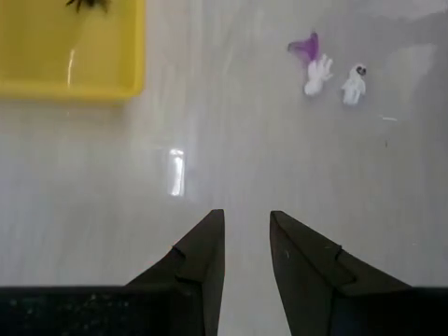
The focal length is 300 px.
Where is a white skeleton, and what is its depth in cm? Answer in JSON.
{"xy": [354, 88], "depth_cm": 25.3}
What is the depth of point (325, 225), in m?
0.243
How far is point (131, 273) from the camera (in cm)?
19.8
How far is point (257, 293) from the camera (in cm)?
22.2
